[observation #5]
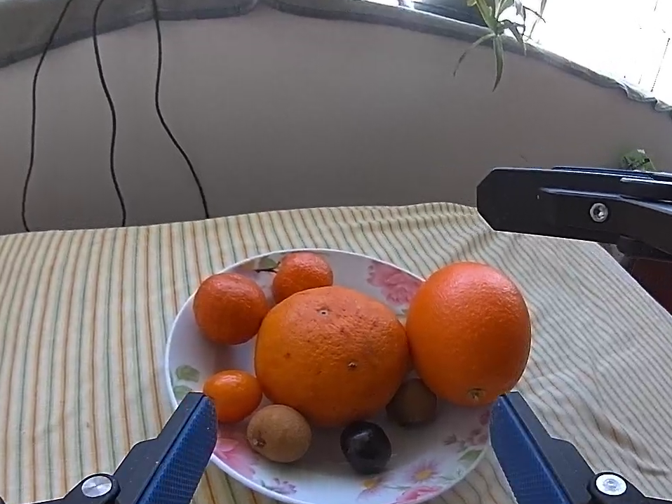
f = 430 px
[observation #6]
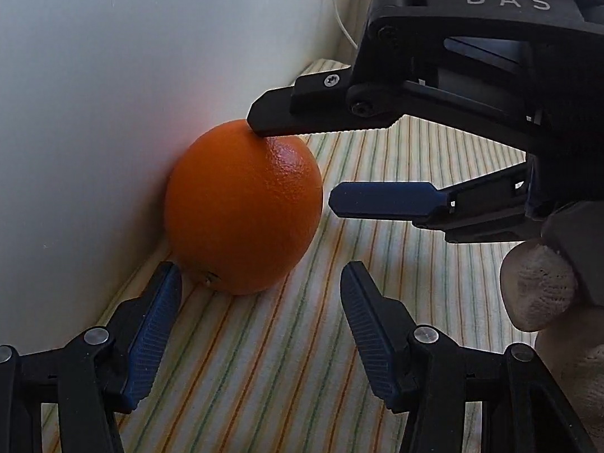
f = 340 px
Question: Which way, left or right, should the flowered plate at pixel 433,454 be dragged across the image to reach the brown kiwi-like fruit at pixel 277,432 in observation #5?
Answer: Left

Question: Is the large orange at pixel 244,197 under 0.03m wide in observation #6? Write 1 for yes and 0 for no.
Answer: 0

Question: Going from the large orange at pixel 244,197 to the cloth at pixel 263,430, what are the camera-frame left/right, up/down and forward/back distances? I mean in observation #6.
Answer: Right: 0.006m, down: 0.082m, back: 0.016m

